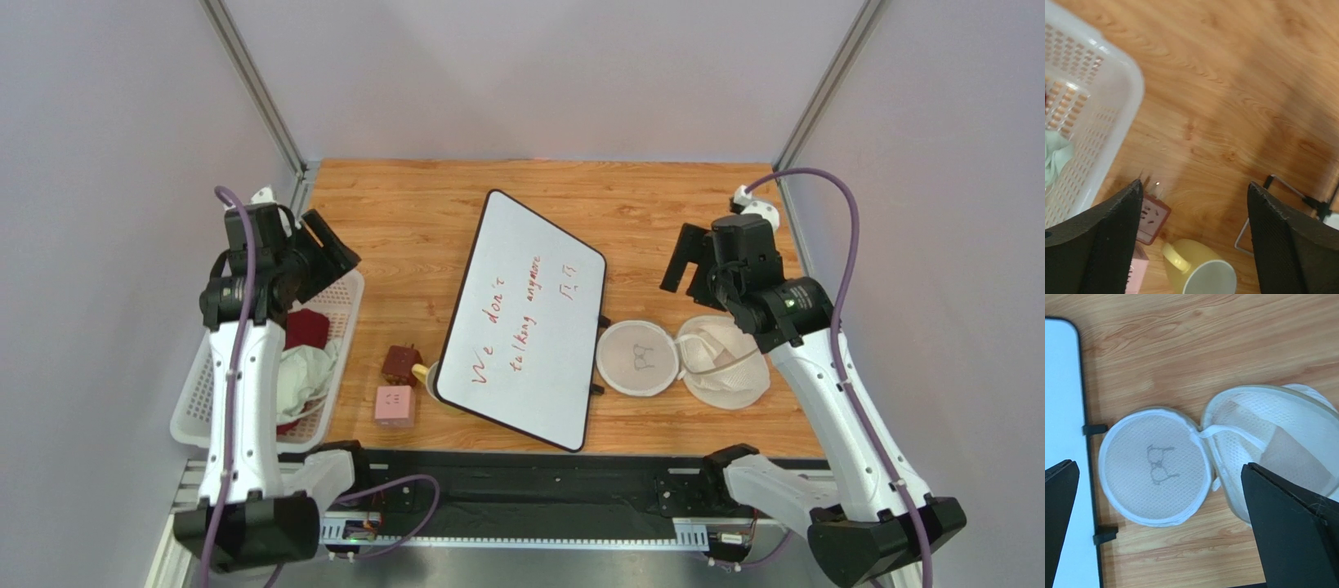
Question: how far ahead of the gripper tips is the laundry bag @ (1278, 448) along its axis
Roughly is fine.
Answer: approx. 111 mm

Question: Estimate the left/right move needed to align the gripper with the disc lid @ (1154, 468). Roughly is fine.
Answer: left by 7 mm

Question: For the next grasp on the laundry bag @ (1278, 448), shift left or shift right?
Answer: right

